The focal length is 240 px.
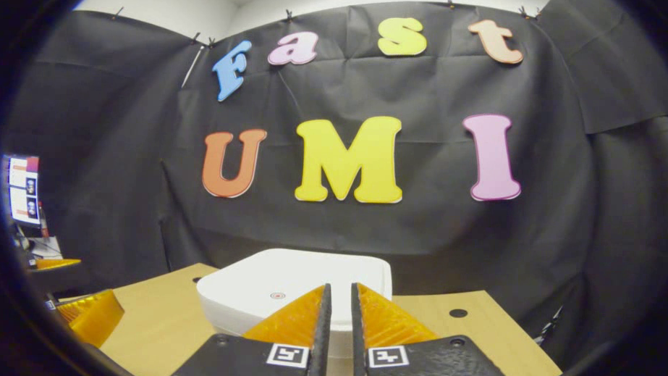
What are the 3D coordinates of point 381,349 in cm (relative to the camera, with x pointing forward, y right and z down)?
(6.2, 1.6, 6.6)

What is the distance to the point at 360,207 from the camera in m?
0.702

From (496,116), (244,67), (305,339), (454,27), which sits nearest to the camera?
(305,339)

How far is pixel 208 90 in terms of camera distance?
0.938m

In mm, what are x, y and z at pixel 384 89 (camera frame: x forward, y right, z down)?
(704, 168, -379)

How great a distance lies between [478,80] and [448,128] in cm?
24.2

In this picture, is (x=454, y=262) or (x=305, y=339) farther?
(x=454, y=262)

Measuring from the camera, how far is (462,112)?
0.608 metres

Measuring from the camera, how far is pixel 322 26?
2.714ft

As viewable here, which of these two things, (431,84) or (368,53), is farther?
(368,53)

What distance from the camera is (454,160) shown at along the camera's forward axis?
608mm

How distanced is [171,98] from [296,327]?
1341 millimetres

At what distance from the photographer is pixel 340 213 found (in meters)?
0.721

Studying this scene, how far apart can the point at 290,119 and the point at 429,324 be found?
86.9 centimetres

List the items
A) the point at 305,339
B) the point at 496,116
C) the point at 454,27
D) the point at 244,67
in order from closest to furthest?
the point at 305,339 → the point at 496,116 → the point at 454,27 → the point at 244,67

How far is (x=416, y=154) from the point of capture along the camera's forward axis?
654 millimetres

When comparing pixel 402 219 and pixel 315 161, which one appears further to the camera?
pixel 315 161

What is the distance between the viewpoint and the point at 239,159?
0.842m

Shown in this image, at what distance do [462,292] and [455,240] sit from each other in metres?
0.229

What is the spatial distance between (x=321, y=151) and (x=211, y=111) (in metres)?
0.622

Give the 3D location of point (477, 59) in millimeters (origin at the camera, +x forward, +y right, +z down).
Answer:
(573, 500, -519)

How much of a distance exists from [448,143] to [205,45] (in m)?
1.494

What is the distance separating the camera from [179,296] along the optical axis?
21.17 inches
